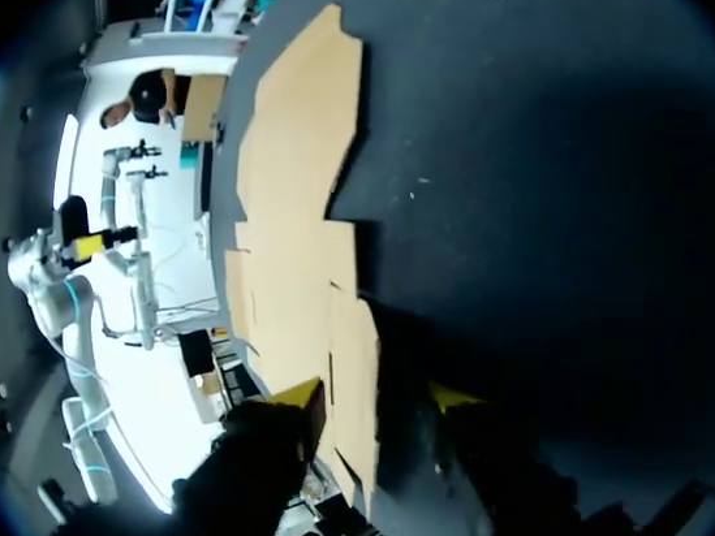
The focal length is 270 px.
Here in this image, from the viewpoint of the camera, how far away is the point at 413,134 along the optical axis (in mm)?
102

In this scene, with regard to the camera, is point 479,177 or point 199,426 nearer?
point 479,177

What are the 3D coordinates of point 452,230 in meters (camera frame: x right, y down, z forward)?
(0.034, -0.013, 0.093)

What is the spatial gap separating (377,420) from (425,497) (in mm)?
60

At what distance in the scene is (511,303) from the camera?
0.252 ft

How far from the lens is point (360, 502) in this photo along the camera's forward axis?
177mm

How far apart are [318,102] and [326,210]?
0.077 metres

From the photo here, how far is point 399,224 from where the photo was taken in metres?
0.115

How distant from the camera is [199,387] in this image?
8.440 ft

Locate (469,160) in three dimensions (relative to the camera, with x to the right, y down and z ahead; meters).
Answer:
(0.038, -0.037, 0.083)

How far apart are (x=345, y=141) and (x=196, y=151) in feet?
7.546

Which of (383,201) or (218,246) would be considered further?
(218,246)

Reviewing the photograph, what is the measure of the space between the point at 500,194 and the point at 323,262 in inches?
4.50

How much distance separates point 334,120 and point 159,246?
305.7cm

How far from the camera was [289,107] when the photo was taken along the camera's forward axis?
19.8 centimetres

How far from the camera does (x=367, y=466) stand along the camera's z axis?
14.5cm

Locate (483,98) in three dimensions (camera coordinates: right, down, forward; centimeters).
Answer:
(4.3, -5.9, 7.3)

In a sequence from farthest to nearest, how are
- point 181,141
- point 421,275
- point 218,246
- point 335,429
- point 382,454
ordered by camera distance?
point 181,141, point 218,246, point 335,429, point 382,454, point 421,275

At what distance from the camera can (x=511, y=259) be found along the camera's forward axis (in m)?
0.076

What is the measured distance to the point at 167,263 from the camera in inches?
95.39

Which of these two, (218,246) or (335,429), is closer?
(335,429)

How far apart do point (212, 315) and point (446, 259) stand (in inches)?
79.10

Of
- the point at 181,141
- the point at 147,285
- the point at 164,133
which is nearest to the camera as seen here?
the point at 181,141
